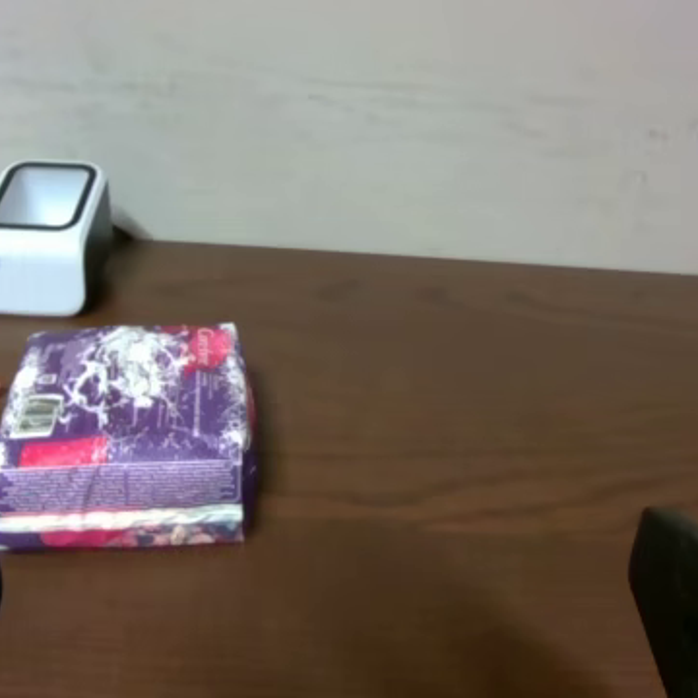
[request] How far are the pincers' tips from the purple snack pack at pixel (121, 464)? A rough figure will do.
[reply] About 19 centimeters
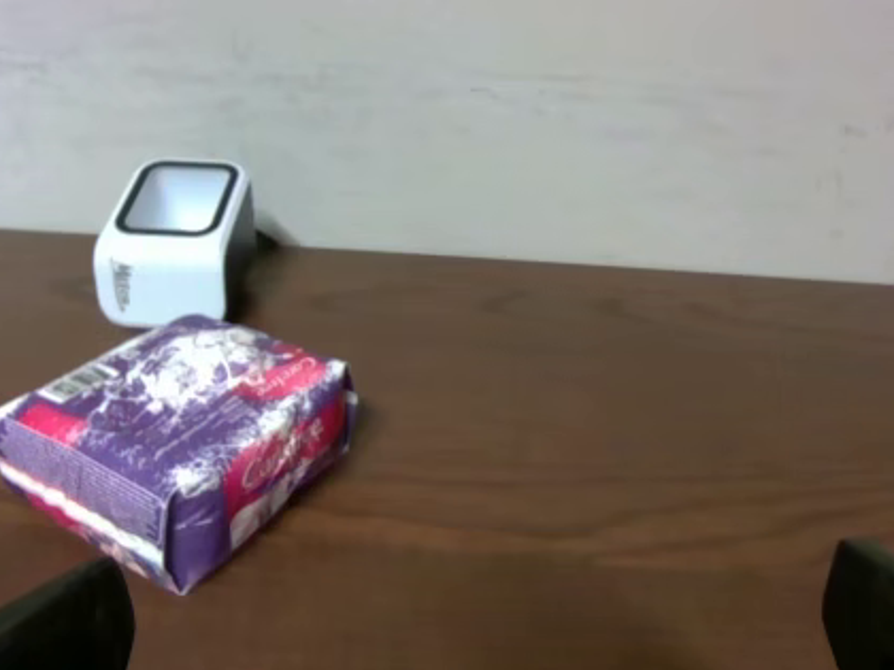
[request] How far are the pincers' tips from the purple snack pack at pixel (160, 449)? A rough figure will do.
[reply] About 22 centimeters
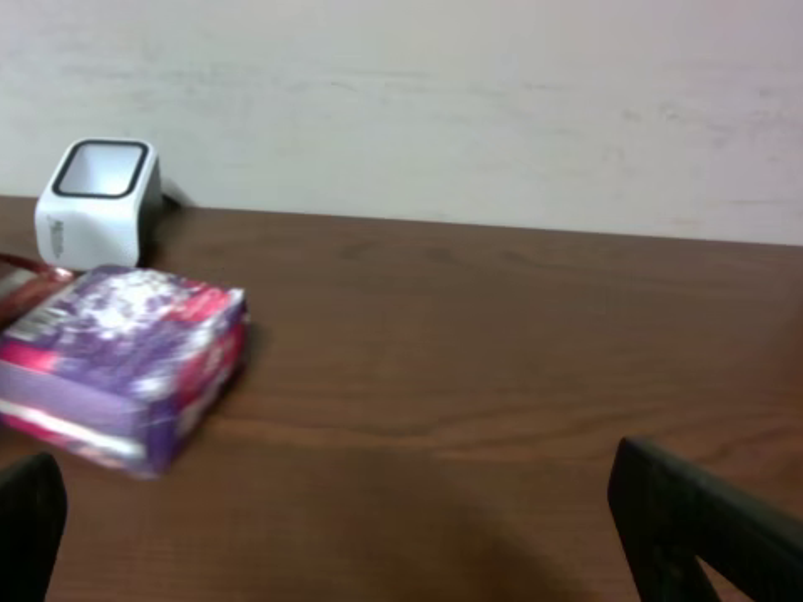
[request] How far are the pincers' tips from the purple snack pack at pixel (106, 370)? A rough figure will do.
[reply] About 22 centimeters
